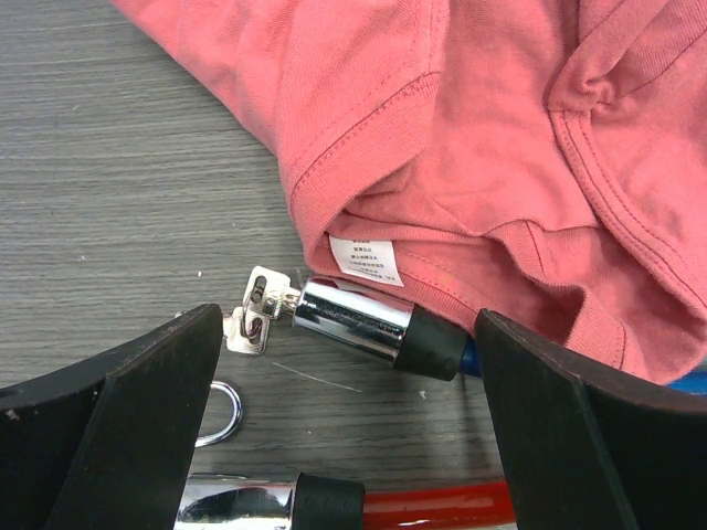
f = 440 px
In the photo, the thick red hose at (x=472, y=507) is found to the right of the gripper.
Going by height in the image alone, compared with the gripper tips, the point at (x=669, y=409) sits lower.
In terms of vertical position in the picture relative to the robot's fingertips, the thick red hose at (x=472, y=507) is further down.
